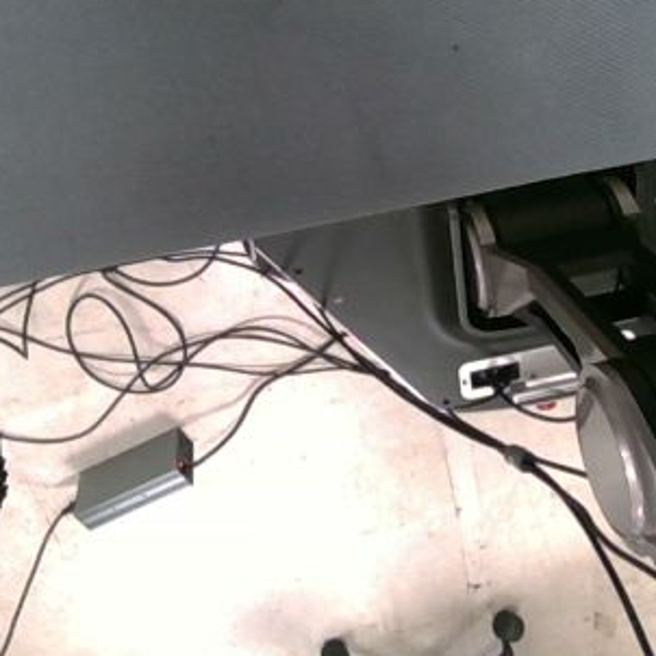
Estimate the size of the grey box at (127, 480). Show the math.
True size ≈ 22.3 cm
Endpoints: (77, 502), (192, 452)
Apparent size = sqrt((192 - 77)^2 + (502 - 452)^2) = 125 px
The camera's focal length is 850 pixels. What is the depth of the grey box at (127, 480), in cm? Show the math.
Distance = focal length * true size / apparent size = 850 * 22.3 / 125 = 151.6 cm
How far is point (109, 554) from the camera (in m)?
1.590
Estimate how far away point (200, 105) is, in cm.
20.3
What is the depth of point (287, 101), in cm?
20.5
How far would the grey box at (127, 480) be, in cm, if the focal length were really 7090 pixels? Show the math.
Distance = focal length * true size / apparent size = 7090 * 22.3 / 125 = 1264.9 cm
